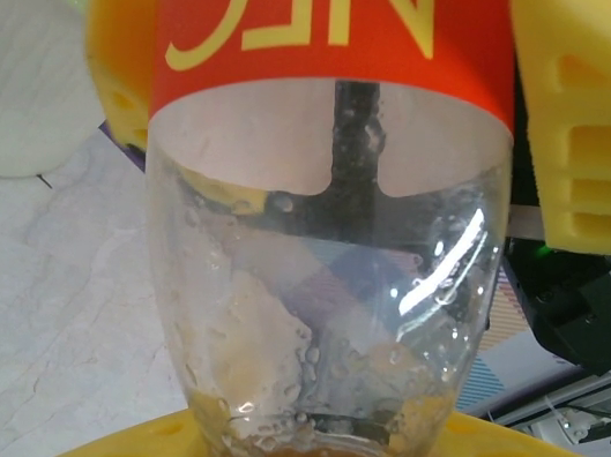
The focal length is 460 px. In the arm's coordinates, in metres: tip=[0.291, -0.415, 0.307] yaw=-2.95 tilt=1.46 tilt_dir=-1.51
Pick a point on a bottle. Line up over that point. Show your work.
Bottle: at (330, 143)
Going straight down, the gripper lands at: (311, 431)
Offset right in the picture ~ -0.044 m (measured in the arm's xy plane; from this camera angle, the point appears right of the landing spot)
Offset up in the picture ~ -0.004 m
Picture right, in the arm's axes = (cos(yaw), sin(yaw)) = (cos(-2.95), sin(-2.95)) = (-0.982, -0.190)
Picture up, in the arm's axes = (-sin(yaw), cos(yaw)) = (0.190, -0.982)
Move = offset right * picture right + offset up * picture up = -0.044 * (-0.982, -0.190) + (-0.004) * (0.190, -0.982) = (0.042, 0.012) m
Target = tip + move = (0.291, -0.415) + (0.042, 0.012) = (0.333, -0.403) m
Distance to move = sqrt(0.042**2 + 0.012**2) = 0.044 m
Lined up already (within 0.02 m)? 0.044 >= 0.02, so no
